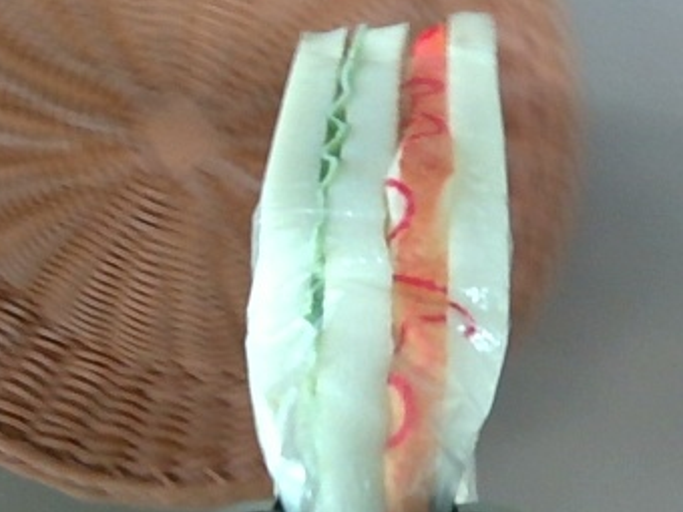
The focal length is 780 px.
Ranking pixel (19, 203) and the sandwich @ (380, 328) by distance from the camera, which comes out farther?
Pixel (19, 203)

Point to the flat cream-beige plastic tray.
I can't tell, because I don't see any flat cream-beige plastic tray.

